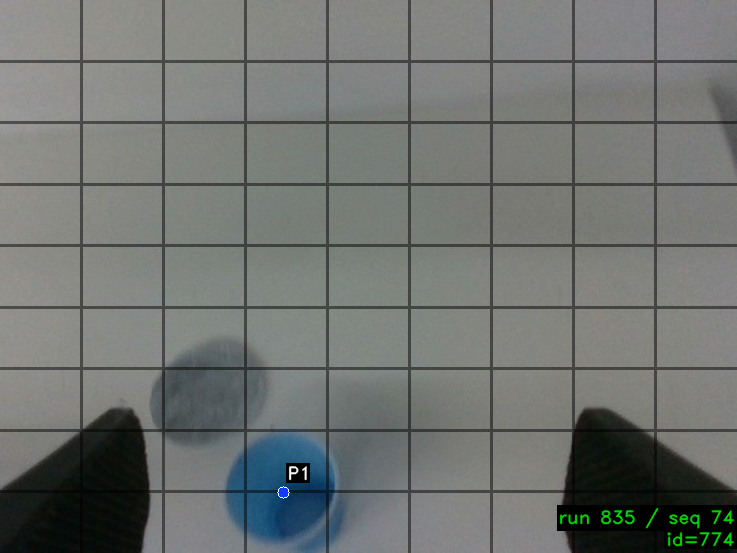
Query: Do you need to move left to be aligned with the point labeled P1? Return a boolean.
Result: True
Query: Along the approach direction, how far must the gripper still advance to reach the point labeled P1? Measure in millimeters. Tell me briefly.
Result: Estimated 287mm.
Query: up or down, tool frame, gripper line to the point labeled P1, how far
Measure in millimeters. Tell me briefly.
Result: Go 222mm down.
